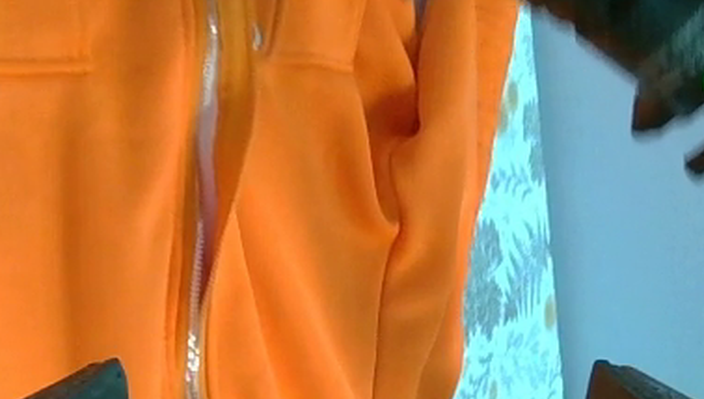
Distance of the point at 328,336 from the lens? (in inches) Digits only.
17.8
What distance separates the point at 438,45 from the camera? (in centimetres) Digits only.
53.7
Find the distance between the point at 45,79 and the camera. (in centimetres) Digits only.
30.6
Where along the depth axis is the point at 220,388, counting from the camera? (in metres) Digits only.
0.372
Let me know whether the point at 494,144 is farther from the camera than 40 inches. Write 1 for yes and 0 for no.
0
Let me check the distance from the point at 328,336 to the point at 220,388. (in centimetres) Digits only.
9.5
